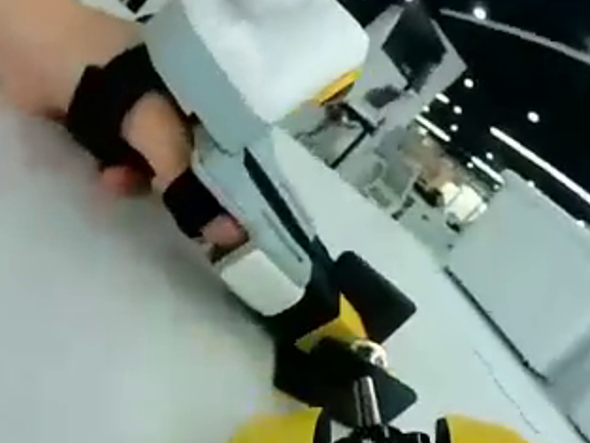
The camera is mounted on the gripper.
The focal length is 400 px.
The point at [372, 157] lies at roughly 132.7 inches from the camera.
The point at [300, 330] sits 6.5 inches from the camera.
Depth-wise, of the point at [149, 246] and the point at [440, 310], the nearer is the point at [149, 246].
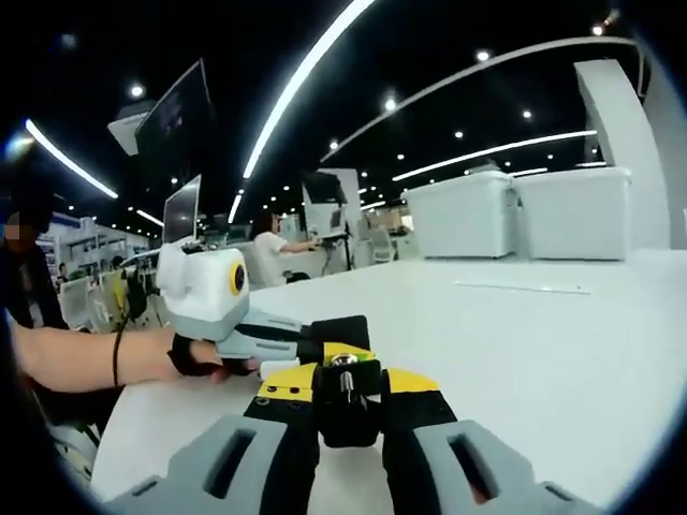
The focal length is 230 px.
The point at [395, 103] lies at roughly 105.8 inches from the camera.
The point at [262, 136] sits 102.3 inches from the camera.
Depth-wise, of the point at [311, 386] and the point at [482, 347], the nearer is the point at [311, 386].
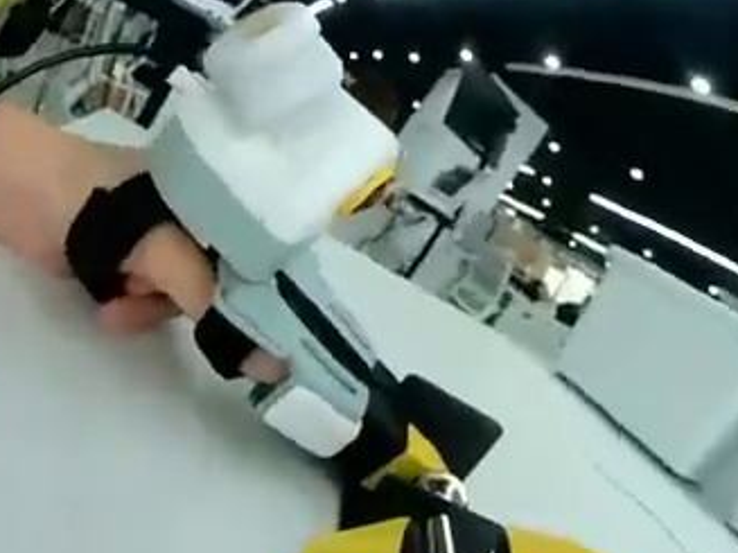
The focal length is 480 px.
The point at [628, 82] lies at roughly 120.7 inches from the camera.
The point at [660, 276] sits 29.0 inches from the camera.
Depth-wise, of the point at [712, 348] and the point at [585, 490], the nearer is the point at [585, 490].
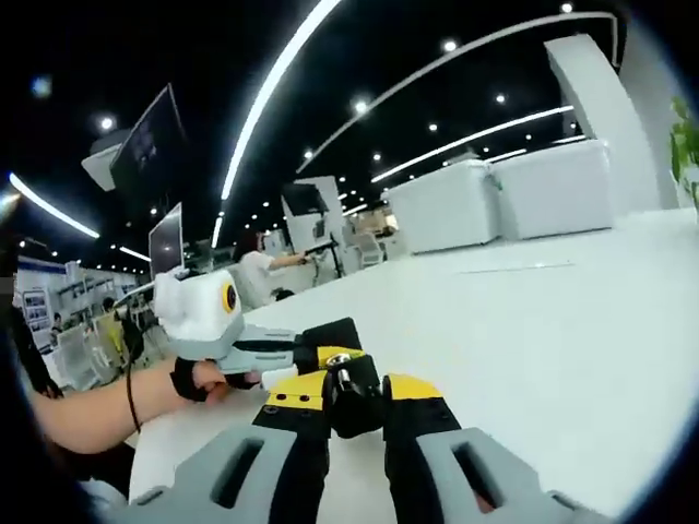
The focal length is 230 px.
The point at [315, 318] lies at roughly 16.9 inches from the camera.
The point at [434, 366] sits 7.2 inches from the camera.
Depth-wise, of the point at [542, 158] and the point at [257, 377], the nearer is the point at [257, 377].
